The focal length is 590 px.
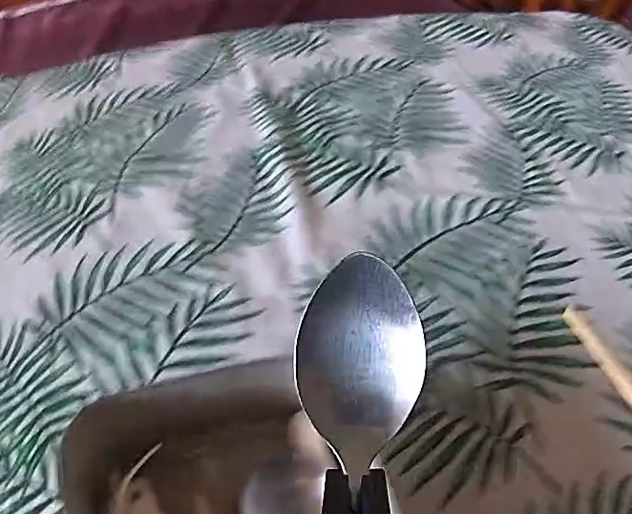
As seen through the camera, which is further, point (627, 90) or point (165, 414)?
point (627, 90)

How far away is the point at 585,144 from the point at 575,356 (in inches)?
8.92

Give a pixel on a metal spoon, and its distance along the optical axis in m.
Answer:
(358, 354), 0.139 m

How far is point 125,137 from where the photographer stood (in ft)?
1.472

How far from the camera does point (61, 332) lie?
31.8 centimetres

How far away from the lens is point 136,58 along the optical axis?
54.4 cm

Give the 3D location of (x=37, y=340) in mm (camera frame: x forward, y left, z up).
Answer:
(314, 163, -44)

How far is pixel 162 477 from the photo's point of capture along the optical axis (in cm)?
25.2

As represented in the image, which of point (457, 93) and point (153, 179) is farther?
point (457, 93)

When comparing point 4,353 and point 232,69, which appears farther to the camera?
point 232,69

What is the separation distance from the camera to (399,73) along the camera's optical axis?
0.520 meters

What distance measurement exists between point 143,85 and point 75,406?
12.69 inches

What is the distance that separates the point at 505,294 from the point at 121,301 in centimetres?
22.8

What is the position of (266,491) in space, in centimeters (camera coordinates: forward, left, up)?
(23.6, 2.2, -9.9)

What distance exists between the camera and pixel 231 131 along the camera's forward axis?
0.450 m

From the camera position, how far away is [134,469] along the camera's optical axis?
0.247 metres

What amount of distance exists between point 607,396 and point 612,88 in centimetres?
38.1

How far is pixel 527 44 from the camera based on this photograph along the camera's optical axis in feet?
1.918
